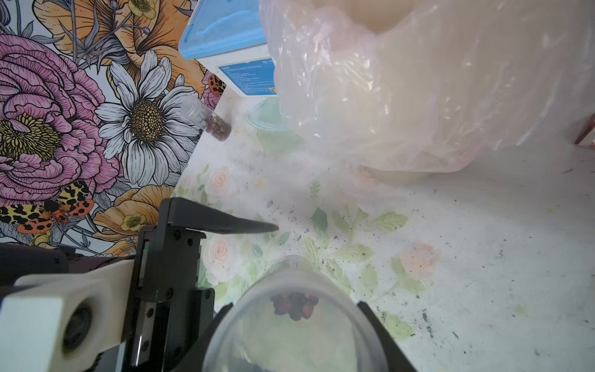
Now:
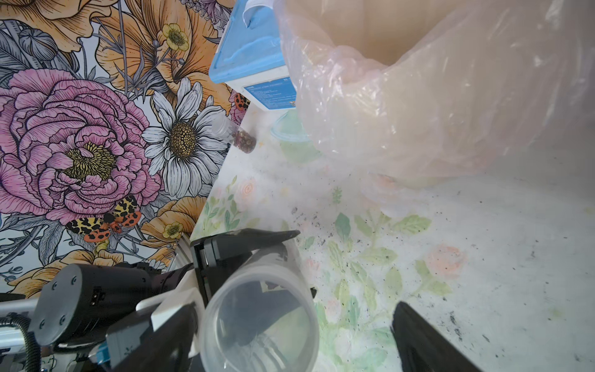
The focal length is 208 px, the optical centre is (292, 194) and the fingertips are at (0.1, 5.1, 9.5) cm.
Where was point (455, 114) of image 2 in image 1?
[451, 99]
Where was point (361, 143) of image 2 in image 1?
[348, 125]
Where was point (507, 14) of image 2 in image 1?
out of view
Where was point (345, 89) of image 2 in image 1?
[334, 56]
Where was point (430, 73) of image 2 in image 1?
[433, 43]
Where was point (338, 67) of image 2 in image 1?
[326, 27]
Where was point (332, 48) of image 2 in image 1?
[318, 11]
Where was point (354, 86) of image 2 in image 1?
[344, 53]
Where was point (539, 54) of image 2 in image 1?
[547, 32]
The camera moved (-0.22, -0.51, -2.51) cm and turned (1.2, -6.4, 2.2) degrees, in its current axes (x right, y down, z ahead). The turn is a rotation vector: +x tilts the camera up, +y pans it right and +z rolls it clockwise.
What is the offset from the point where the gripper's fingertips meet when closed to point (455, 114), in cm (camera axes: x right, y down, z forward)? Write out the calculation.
Same point in image 1: (451, 99)
Lens distortion: small
With the camera's turn undone = (451, 99) rotated by (-1.2, 6.4, -2.2) degrees = (485, 88)
Shift in x = 485 - 455 = 30 px
Pixels from centre = 485 - 292 = 193 px
Depth = (focal length × move right - pixels from centre × move ahead) / shift = (208 × (-0.22) - 193 × (-2.51)) / 30 = (-45.76 - (-484.43)) / 30 = 438.67 / 30 = 14.6 cm
Right of the camera ≈ 11.5 cm
Down from the camera ≈ -5.2 cm
Offset = (right, down, depth) - fingertips = (11.5, -5.2, 14.6) - (0.1, 5.1, 9.5) = (11.4, -10.3, 5.1) cm
If I closed now, would that point be between the fingertips? no
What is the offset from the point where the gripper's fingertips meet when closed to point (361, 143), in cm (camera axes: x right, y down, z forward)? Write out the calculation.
Same point in image 1: (348, 125)
Lens distortion: small
With the camera's turn undone = (348, 125) rotated by (-1.2, 6.4, -2.2) degrees = (371, 125)
Shift in y = 125 - 143 = -18 px
Pixels from centre = 125 - 194 = -69 px
Depth = (focal length × move down - pixels from centre × move ahead) / shift = (208 × (-0.51) - (-69) × (-2.51)) / (-18) = (-106.08 - 173.19) / (-18) = -279.27 / (-18) = 15.5 cm
Right of the camera ≈ 5.2 cm
Down from the camera ≈ -3.5 cm
Offset = (right, down, depth) - fingertips = (5.2, -3.5, 15.5) - (0.1, 5.1, 9.5) = (5.1, -8.6, 6.0) cm
If I closed now, would that point be between the fingertips? no
